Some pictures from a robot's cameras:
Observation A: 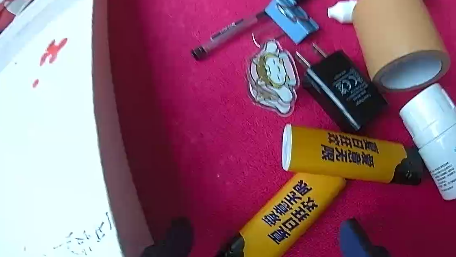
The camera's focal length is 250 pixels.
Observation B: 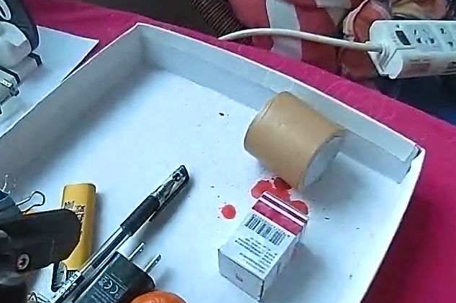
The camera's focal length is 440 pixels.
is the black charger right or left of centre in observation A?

Right

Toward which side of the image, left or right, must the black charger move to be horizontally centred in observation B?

Right

